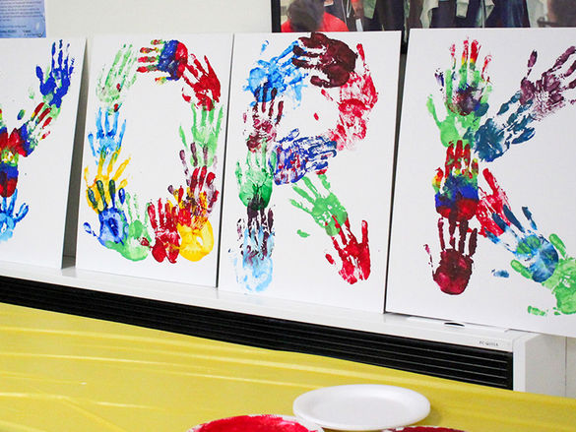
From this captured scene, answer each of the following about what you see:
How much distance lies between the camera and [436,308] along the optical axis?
8.25 ft

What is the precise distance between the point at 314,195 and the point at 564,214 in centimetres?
83

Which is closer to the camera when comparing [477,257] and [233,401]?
[233,401]

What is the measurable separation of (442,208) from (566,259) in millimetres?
405

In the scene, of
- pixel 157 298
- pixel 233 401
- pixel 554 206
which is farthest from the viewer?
pixel 157 298

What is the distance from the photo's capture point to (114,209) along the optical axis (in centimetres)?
321

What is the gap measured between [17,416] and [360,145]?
1480 millimetres

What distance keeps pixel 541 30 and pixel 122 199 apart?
1715 millimetres

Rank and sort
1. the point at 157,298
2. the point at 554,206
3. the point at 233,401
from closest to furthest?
the point at 233,401 < the point at 554,206 < the point at 157,298

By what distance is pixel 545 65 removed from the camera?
239 centimetres

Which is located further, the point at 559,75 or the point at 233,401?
the point at 559,75

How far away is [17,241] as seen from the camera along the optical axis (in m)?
3.46

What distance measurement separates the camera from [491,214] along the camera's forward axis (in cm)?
244

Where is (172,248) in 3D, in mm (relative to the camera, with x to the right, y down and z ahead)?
(-452, 127, 3078)

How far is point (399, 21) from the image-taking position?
2.68m

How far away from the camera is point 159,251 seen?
3111 millimetres

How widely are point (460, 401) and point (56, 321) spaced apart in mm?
1244

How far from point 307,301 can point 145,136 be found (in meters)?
0.97

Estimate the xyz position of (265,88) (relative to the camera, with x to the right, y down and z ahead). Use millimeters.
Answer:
(-83, -466, 2863)

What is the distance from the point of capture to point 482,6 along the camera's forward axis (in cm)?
253

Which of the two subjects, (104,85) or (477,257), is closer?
(477,257)

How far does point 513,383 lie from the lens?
7.56ft

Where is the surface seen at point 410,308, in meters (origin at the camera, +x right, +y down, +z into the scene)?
(0.40, 0.30, 2.56)
